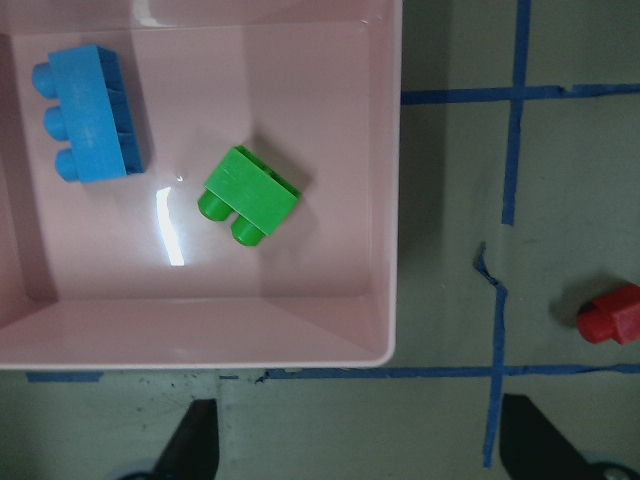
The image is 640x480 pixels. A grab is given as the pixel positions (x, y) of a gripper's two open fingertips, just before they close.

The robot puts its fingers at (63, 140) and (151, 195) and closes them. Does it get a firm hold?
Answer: No

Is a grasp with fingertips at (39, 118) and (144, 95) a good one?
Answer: Yes

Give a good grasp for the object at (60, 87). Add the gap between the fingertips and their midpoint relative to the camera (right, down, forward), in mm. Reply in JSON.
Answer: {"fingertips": [[45, 136], [152, 129]], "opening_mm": 86, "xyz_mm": [-175, -84, 364]}

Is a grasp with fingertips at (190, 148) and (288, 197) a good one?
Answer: No

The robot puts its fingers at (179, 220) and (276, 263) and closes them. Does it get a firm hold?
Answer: No

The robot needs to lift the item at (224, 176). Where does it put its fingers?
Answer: [[206, 163], [290, 230]]

